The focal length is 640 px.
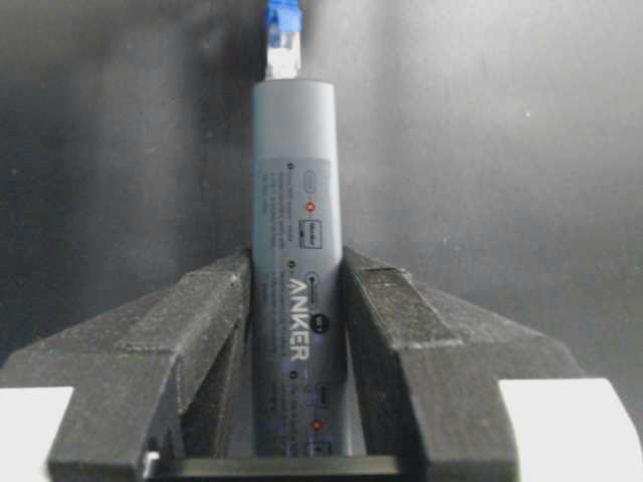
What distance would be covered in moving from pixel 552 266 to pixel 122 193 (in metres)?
0.131

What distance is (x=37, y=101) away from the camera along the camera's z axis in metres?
0.177

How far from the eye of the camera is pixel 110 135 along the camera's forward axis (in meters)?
0.180

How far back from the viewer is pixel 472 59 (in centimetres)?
19.9

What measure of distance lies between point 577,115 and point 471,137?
0.036m

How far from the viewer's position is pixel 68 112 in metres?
0.178

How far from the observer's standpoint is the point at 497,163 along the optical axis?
0.198 metres

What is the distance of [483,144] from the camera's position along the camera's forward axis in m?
0.198

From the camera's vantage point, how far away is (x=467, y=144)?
197 millimetres

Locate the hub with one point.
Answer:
(292, 272)

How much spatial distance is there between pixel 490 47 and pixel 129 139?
0.373 ft

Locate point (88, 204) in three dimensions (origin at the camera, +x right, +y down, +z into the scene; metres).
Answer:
(-0.061, -0.009, 0.177)

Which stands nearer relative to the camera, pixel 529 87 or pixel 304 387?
pixel 304 387

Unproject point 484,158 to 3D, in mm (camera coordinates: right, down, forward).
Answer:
(54, -24, 198)

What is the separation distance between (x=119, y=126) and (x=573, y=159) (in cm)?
13.8

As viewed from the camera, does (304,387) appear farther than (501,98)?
No

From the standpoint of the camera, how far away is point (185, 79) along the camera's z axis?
0.184 metres
